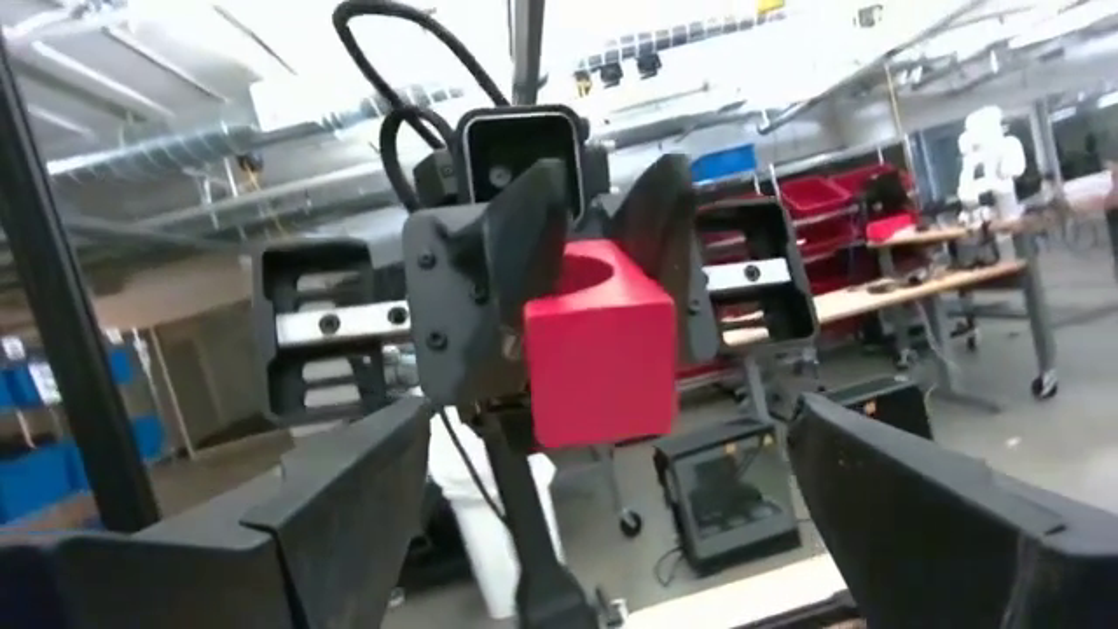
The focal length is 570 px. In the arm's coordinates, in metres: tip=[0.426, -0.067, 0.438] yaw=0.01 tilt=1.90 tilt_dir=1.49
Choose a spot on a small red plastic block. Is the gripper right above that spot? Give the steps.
Small red plastic block: at (600, 346)
Spot straight below the gripper: (616, 411)
Offset right in the image ≈ 0.001 m
Offset up in the image ≈ 0.005 m
Image right, in the arm's axes = (cos(yaw), sin(yaw)) = (cos(0.01), sin(0.01)) = (1.000, 0.010)
Image up, in the arm's axes = (-sin(yaw), cos(yaw)) = (-0.010, 1.000)
Move = offset right · image right + offset up · image up = 0.001 · (1.000, 0.010) + 0.005 · (-0.010, 1.000) = (0.001, 0.005) m
New position = tip + move = (0.426, -0.067) + (0.001, 0.005) = (0.427, -0.062) m
Distance to move = √(0.001² + 0.005²) = 0.005 m
Lined up (within 0.02 m)? 0.005 < 0.02, so yes
